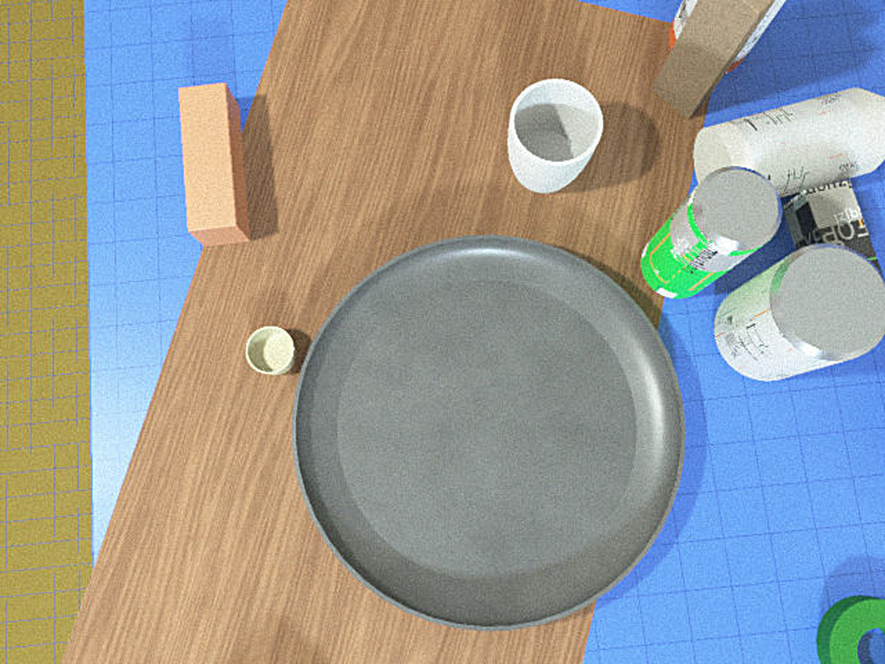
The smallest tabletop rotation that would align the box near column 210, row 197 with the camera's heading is 4 degrees.
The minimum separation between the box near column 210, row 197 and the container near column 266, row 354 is 7 cm.
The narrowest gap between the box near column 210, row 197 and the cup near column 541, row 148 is 20 cm.
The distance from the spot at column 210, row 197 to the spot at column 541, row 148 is 25 cm.
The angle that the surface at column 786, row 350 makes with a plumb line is 0 degrees.
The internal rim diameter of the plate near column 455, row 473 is 27 cm.
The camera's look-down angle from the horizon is 80 degrees.
